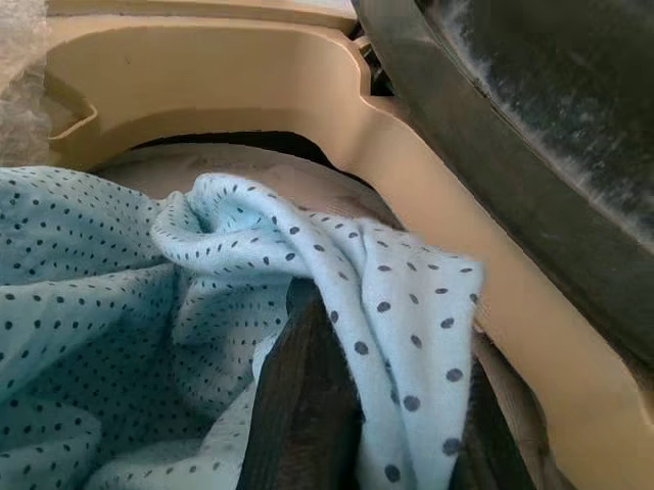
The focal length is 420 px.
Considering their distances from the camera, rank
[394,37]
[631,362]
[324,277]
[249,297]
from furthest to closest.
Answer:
1. [394,37]
2. [631,362]
3. [249,297]
4. [324,277]

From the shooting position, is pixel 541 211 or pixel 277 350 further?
pixel 541 211

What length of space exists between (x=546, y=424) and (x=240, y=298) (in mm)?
244

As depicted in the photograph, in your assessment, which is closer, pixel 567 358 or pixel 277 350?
pixel 277 350

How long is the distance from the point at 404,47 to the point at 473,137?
7.7cm

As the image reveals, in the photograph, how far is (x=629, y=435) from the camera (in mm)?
217

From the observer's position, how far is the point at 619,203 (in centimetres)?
21.0

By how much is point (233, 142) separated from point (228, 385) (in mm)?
272

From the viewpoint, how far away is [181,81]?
0.268 metres

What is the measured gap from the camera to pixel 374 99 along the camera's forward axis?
0.305 metres

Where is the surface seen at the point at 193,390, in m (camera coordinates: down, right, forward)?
(0.045, -0.041, 0.125)

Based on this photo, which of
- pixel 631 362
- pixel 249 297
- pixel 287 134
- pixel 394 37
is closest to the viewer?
pixel 249 297

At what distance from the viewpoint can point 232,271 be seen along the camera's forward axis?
0.091 meters

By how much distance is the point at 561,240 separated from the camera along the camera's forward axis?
0.220 meters

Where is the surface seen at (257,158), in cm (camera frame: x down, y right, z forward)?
(-7.1, -6.1, 35.6)

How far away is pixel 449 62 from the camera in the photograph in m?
0.258

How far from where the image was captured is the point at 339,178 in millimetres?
353

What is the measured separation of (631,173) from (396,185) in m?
0.146

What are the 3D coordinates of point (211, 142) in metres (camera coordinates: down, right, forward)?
(-0.085, -0.100, 0.354)

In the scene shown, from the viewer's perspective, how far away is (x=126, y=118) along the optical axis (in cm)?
26.3

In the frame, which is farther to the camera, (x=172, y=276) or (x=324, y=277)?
(x=172, y=276)

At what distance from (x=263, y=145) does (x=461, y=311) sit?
1.060 ft

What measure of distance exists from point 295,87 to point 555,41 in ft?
0.571
